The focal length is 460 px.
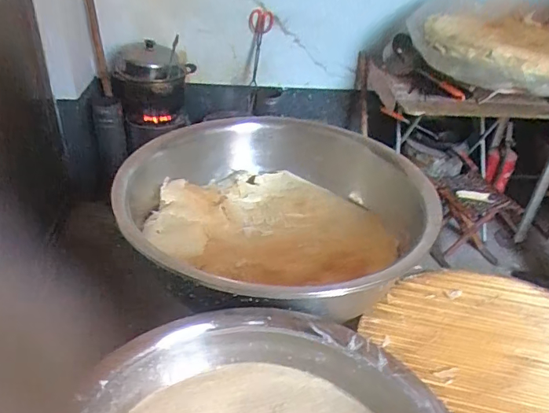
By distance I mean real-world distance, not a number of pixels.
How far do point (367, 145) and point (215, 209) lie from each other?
1.421 ft

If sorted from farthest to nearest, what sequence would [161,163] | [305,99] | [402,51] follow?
[305,99], [402,51], [161,163]

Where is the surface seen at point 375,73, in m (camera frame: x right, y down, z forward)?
(0.445, -0.587, 2.038)

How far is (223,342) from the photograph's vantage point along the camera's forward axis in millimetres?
739

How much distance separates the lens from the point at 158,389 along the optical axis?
0.71 meters

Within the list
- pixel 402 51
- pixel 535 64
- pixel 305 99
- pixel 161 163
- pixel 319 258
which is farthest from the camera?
pixel 305 99

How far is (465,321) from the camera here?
3.225ft

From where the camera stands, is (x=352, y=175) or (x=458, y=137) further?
(x=458, y=137)

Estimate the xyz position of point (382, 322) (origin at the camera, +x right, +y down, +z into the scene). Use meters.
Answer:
(0.225, 0.241, 0.963)

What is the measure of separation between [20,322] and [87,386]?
12.21 inches

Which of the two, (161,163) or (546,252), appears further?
(546,252)

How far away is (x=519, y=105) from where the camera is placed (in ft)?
5.67

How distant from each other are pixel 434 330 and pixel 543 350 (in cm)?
21.6

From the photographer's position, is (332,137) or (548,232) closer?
(332,137)

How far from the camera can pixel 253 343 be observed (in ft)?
2.46

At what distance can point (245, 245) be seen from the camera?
3.520ft

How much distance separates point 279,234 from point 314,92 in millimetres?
1117

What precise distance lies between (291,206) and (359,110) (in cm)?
104.1

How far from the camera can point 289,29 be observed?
1736 mm

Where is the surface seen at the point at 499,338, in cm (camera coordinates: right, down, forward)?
(46.4, 27.3, 95.2)

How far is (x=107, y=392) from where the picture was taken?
637 mm

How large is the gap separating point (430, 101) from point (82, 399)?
144.5 cm

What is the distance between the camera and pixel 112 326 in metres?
0.88
